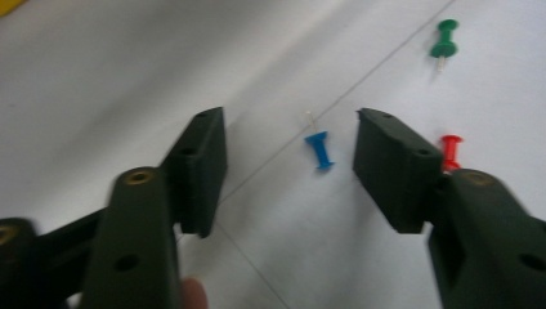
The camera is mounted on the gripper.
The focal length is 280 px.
Q1. what depth is the red pin near [451, 147] at
(a) 2.0 inches
(b) 4.1 inches
A1. (b) 4.1 inches

Q2. I'd like the distance from the camera to the spot at pixel [447, 121].
(a) 2.4 inches
(b) 4.3 inches
A2. (b) 4.3 inches

Q3. Camera-to-green pin near [443, 41] range?
(a) 4.2 inches
(b) 2.0 inches
A3. (a) 4.2 inches

